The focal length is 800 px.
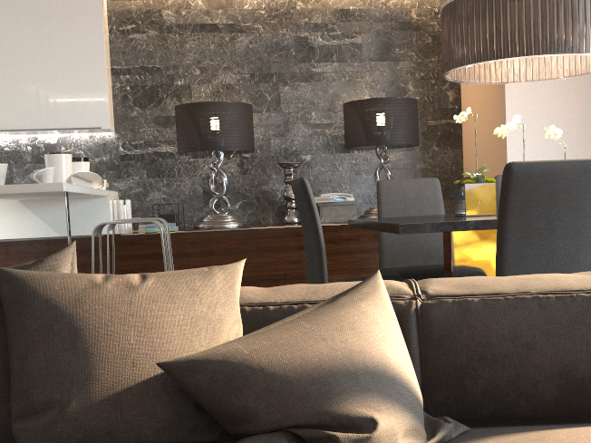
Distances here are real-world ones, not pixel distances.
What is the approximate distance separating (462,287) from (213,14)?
5251mm

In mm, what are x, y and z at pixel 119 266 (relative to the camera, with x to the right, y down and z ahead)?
(-1263, 328, 5768)

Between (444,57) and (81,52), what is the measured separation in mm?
3355

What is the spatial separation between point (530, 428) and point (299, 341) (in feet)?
1.53

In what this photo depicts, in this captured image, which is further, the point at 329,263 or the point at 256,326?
the point at 329,263

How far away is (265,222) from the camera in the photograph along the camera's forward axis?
21.6 feet

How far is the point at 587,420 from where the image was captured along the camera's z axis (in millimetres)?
1593

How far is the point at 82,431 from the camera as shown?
136 centimetres

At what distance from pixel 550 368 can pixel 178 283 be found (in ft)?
2.50

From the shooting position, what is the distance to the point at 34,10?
6.01 metres

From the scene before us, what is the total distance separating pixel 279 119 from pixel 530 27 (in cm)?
351

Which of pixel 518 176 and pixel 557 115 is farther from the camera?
pixel 557 115

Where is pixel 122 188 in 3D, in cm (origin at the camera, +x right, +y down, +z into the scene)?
(-138, -26, 645)

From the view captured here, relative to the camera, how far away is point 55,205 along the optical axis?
5.71 metres

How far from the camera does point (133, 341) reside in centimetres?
145

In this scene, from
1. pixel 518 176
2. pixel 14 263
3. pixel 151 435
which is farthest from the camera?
pixel 14 263

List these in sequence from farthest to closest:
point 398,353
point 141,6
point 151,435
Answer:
point 141,6, point 398,353, point 151,435

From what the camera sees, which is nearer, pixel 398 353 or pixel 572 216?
pixel 398 353

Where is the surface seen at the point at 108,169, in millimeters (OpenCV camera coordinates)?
(-1481, -406, 6413)

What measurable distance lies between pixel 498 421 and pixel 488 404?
5 cm

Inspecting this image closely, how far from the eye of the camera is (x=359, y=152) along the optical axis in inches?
263

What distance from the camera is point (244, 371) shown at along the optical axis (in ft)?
4.44

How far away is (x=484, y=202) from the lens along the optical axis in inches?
140
